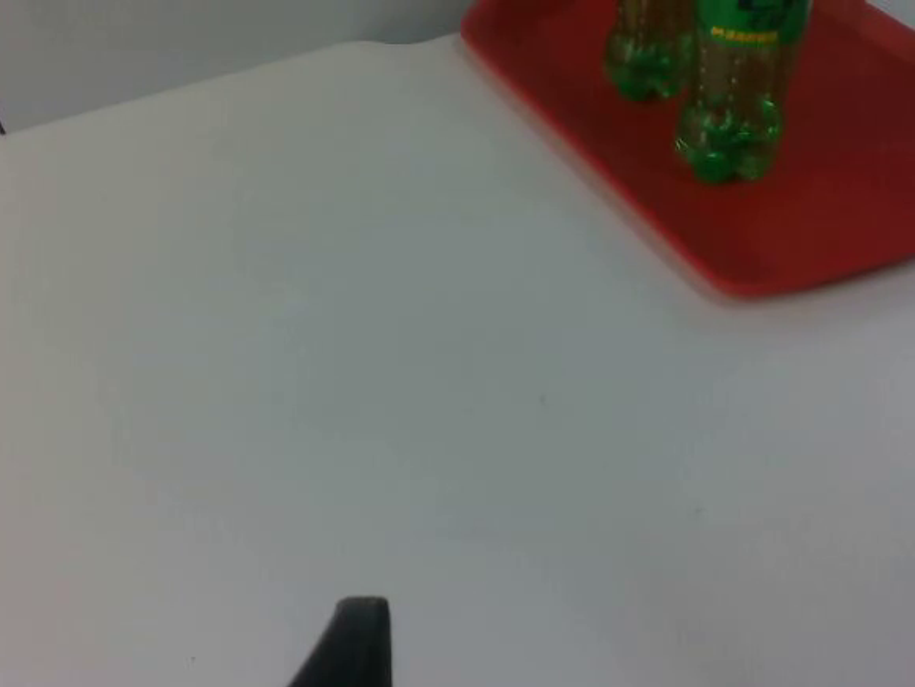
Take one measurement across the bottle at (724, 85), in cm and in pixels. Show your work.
True span: about 5.3 cm
Edge pixels: (691, 80), (783, 95)
Span in pixels = sqrt((783 - 691)^2 + (95 - 80)^2) = 93 px
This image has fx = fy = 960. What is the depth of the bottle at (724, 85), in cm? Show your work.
Depth = focal length * true span / span in pixels = 960 * 5.3 / 93 = 54.7 cm
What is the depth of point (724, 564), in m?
0.431
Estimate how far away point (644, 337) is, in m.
0.521
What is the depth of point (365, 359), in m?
0.530
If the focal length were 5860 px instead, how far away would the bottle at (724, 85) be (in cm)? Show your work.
Depth = focal length * true span / span in pixels = 5860 * 5.3 / 93 = 334.0 cm
